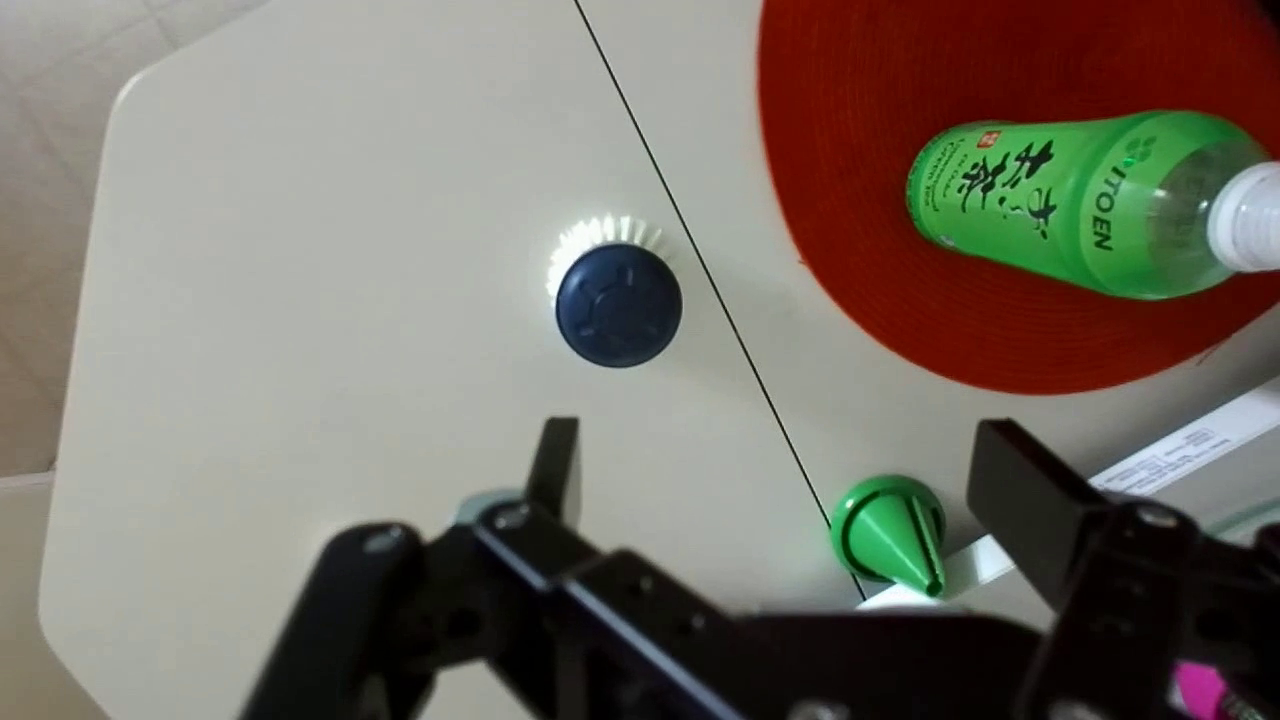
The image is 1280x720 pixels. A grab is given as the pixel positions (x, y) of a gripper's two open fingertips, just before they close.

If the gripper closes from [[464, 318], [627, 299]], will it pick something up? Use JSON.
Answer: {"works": false, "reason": "finger_hits_object"}

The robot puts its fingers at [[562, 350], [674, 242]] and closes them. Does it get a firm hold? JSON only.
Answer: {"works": true}

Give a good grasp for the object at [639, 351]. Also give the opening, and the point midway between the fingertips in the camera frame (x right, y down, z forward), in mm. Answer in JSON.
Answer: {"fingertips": [[535, 305], [698, 291]], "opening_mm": 79, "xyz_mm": [-13, -30, 354]}

